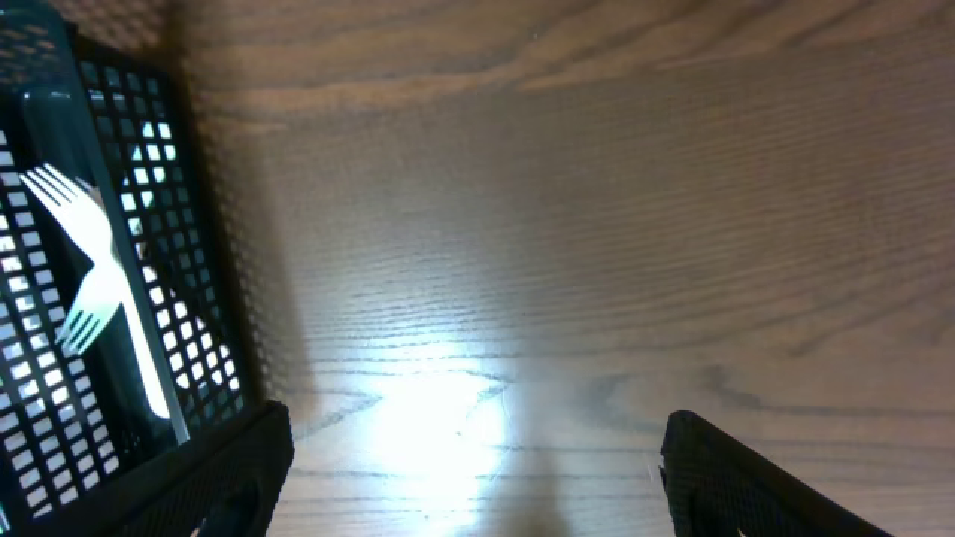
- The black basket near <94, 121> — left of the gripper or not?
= yes
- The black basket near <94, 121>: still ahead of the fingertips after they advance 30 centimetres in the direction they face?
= no
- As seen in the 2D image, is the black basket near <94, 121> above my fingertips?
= yes
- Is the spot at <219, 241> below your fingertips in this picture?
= no
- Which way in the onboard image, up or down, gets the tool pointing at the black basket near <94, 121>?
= up
